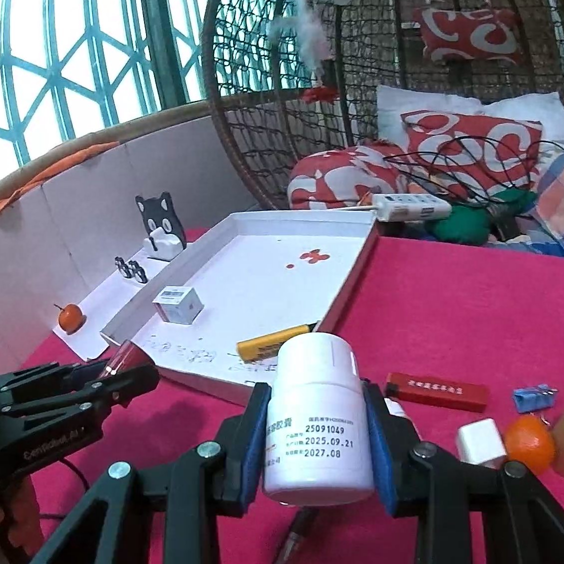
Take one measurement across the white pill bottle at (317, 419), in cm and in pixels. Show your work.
Real span: about 3.2 cm
Endpoints: (266, 425), (367, 414)
Span in pixels = sqrt((367 - 266)^2 + (425 - 414)^2) = 102 px
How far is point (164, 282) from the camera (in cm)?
38.5
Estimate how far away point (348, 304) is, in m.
0.324
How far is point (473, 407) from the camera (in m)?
0.195
